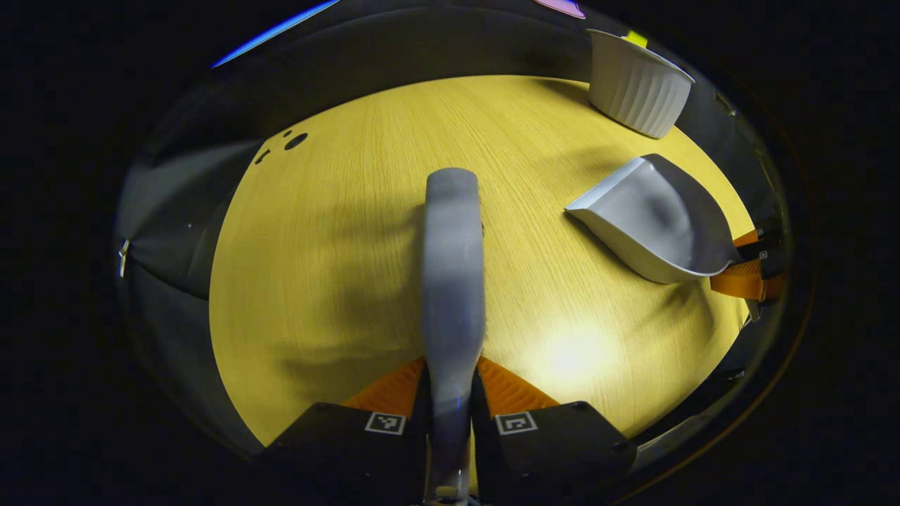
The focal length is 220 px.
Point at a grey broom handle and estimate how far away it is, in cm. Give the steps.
Pixel: (453, 281)
Edges: (423, 336), (484, 336)
Size in pixels = 484 − 423 = 61 px
Actual size ≈ 3.5 cm
Distance = focal length × actual size ÷ size in pixels = 220 × 3.5 ÷ 61 = 12.6 cm
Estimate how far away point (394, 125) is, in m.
0.26
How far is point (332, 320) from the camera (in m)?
0.17
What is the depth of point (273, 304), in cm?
17.8
